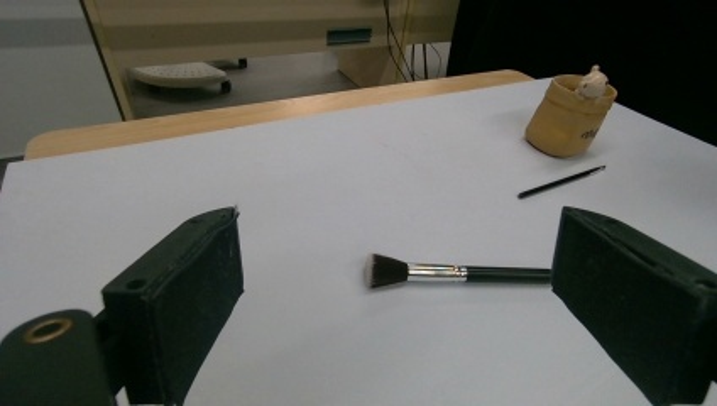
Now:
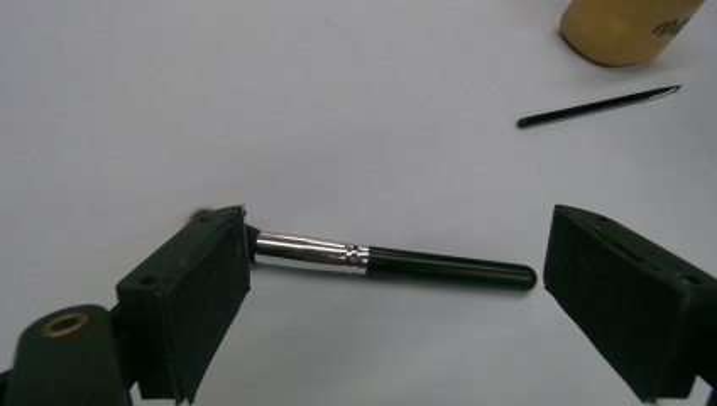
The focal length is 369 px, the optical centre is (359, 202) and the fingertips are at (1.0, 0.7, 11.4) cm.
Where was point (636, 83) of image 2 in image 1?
[580, 166]
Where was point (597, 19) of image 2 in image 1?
[547, 131]
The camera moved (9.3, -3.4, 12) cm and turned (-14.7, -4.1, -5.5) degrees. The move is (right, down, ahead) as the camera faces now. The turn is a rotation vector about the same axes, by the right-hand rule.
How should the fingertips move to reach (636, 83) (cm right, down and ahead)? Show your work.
Same point in image 1: (580, 166)
Lens distortion: small
With the camera's turn undone = (580, 166) rotated by (14.7, 4.1, 5.5) degrees = (639, 87)
Disparity in y = 87 - 83 = 4 px, too small to triangulate
Estimated depth: about 27.0 cm
Right of the camera: about 20.6 cm
Down from the camera: about -8.8 cm
Offset = (right, down, depth) - fingertips = (20.6, -8.8, 27.0) - (1.0, 0.7, 11.4) = (19.6, -9.5, 15.6) cm
If I closed now, would that point be between the fingertips? no
